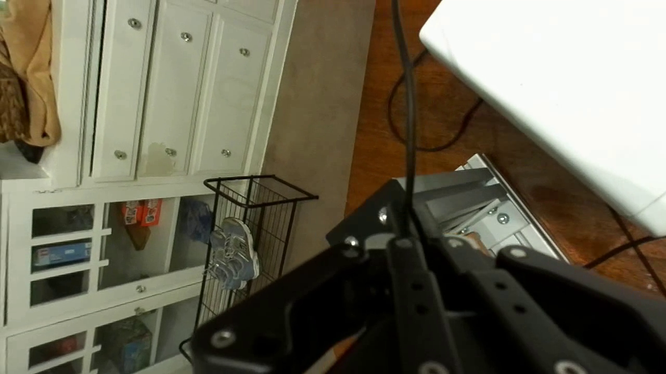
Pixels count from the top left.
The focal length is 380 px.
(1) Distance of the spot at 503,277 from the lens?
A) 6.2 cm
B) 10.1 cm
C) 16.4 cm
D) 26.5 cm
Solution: B)
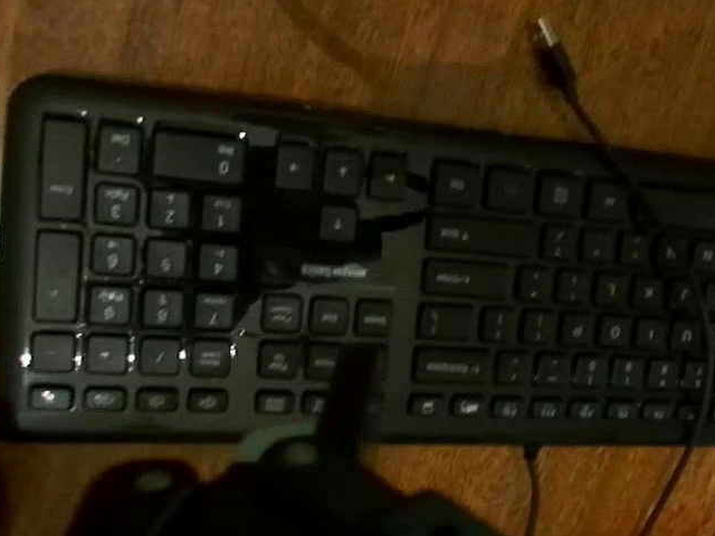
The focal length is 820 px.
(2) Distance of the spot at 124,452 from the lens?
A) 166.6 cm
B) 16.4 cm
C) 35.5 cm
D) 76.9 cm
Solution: C)
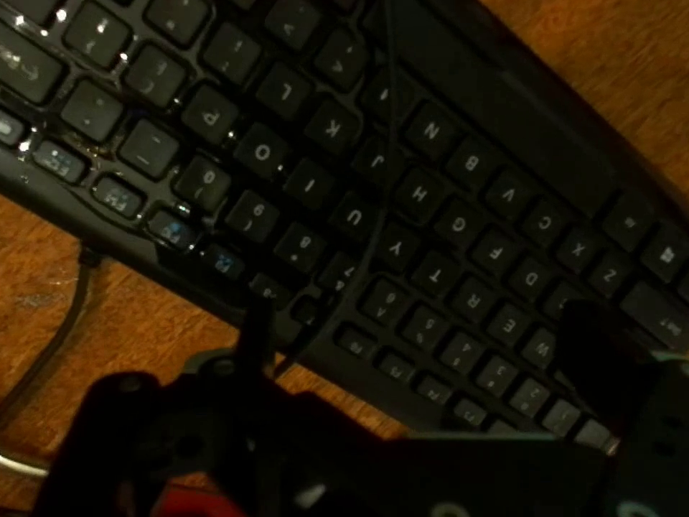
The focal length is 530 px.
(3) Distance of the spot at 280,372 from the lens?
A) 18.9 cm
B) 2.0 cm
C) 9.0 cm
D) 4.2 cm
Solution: A)
